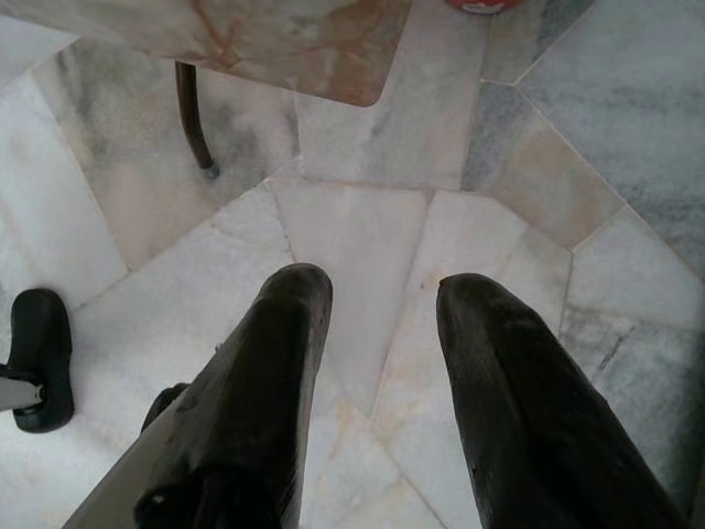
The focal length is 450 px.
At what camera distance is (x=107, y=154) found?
631mm

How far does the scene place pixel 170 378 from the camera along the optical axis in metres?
0.635

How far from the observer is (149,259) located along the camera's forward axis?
24.97 inches

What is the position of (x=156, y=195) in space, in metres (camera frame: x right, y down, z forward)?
(-0.278, -0.093, 0.635)

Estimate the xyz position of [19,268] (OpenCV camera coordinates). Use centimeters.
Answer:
(-46.7, 1.1, 62.4)

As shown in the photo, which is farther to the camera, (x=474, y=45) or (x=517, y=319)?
(x=474, y=45)

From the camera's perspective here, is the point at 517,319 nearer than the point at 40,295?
Yes

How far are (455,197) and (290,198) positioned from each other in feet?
0.807

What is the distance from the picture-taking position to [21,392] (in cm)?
56.2

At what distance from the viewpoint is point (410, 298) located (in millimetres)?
660

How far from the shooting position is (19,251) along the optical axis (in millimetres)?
624

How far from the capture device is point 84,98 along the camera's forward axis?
0.629 m

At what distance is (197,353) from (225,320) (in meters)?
0.061

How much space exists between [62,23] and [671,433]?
0.923 meters

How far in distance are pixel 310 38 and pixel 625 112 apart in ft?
1.992

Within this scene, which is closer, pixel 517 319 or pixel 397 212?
pixel 517 319

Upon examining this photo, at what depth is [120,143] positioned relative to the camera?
24.89 inches
